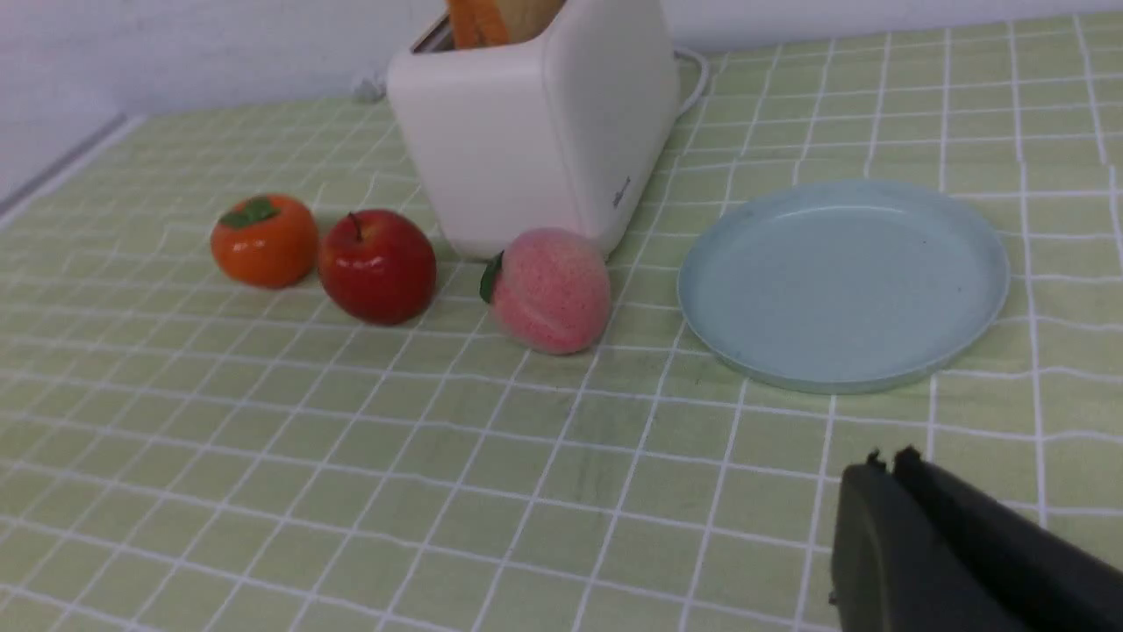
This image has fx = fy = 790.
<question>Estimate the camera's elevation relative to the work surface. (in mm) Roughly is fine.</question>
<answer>329</answer>
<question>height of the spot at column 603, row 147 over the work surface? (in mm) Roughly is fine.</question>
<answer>89</answer>
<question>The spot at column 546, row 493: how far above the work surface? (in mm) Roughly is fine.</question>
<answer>0</answer>
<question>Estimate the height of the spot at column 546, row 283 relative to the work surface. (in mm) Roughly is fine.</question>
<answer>60</answer>
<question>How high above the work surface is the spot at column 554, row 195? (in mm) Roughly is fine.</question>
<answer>76</answer>
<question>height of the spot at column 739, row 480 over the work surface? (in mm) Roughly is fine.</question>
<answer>0</answer>
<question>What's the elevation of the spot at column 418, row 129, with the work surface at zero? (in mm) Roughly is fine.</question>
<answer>127</answer>
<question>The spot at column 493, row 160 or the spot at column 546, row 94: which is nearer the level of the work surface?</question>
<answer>spot at column 493, row 160</answer>
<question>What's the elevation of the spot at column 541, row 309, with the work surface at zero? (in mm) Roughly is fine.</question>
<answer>47</answer>
